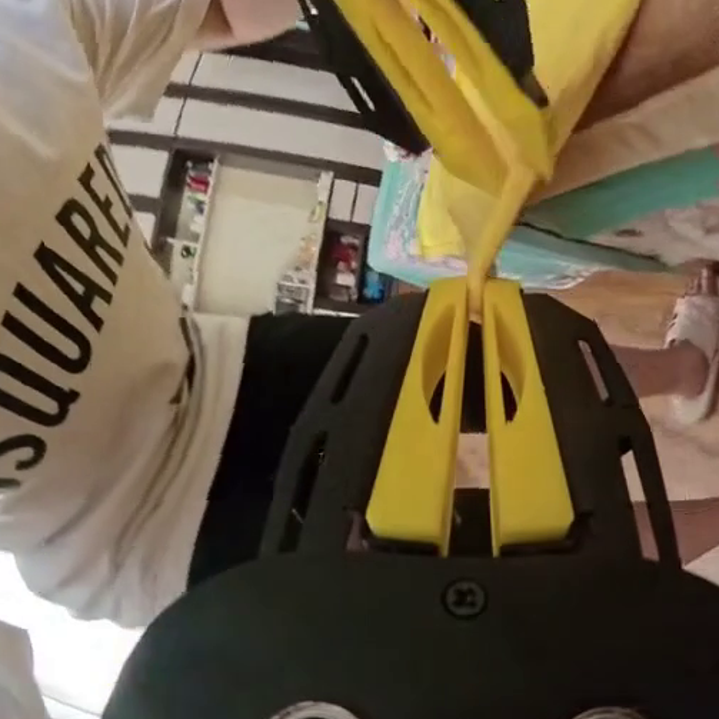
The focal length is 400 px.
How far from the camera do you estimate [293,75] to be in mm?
3677

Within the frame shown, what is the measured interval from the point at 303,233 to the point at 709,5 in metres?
4.426

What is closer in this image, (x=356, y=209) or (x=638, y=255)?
(x=638, y=255)

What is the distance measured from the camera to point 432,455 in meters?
0.074

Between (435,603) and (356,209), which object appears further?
(356,209)

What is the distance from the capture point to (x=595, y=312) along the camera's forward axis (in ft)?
3.786

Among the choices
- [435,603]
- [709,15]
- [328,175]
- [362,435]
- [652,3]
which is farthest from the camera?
[328,175]

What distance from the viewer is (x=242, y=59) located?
11.726 feet

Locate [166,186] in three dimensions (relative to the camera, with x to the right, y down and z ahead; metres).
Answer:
(-2.163, -1.717, 3.932)

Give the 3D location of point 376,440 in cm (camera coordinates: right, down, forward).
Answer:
(0.3, 1.6, 7.8)

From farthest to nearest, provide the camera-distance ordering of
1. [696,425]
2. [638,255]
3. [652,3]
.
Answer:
[696,425] → [638,255] → [652,3]

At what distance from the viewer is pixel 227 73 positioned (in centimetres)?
360.9

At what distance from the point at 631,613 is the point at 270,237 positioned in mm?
4585

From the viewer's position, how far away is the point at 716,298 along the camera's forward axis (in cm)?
67.5

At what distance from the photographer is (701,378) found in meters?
0.711

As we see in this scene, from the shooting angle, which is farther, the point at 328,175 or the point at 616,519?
the point at 328,175

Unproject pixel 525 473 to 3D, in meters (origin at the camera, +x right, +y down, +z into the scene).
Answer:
(0.028, 0.021, 0.067)

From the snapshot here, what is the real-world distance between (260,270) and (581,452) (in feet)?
14.973

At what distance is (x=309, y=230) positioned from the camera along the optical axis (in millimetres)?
4249

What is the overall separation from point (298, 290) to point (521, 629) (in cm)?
436.8

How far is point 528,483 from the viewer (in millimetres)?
65

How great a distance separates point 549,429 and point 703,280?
40.66 inches

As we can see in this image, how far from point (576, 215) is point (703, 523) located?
588 millimetres
